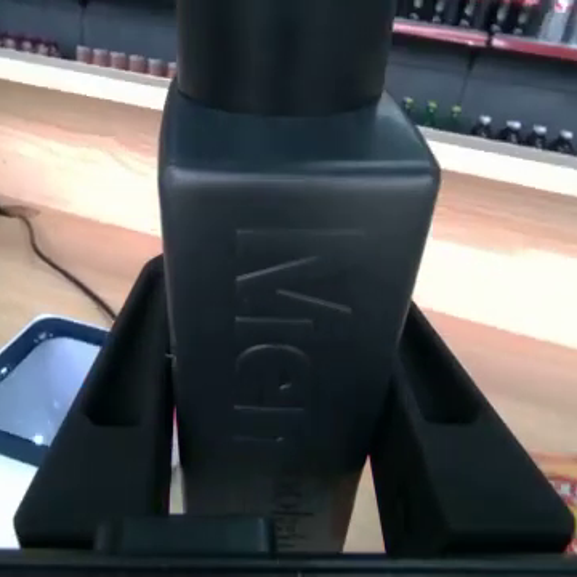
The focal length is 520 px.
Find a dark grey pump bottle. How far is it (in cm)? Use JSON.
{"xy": [300, 167], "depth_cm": 6.2}
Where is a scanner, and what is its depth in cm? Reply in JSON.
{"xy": [271, 343], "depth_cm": 7.8}
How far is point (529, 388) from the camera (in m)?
0.428
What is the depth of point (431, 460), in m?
0.073
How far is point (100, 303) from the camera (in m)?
0.448
